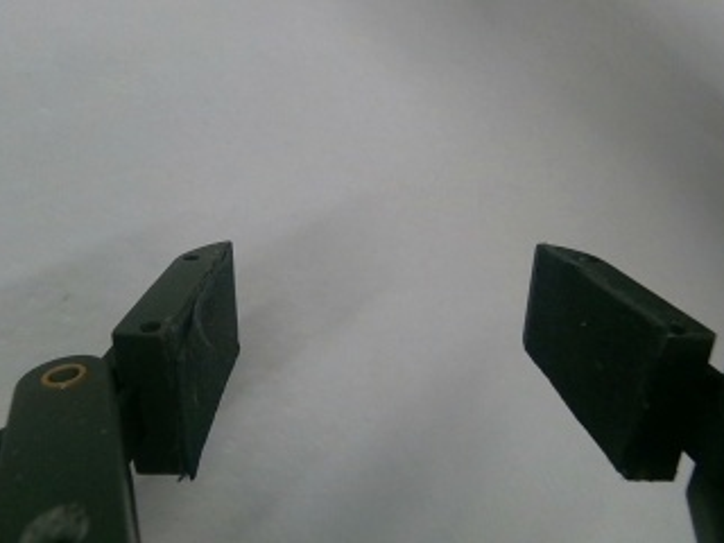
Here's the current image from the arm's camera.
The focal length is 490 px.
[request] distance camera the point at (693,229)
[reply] roughly 256 mm
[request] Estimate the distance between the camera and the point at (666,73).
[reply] roughly 308 mm
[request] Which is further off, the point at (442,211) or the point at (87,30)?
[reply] the point at (442,211)
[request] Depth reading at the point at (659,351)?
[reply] roughly 70 mm
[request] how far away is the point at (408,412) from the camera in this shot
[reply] roughly 146 mm
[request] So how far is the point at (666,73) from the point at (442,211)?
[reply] roughly 222 mm
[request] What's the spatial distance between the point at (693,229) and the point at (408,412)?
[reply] roughly 199 mm
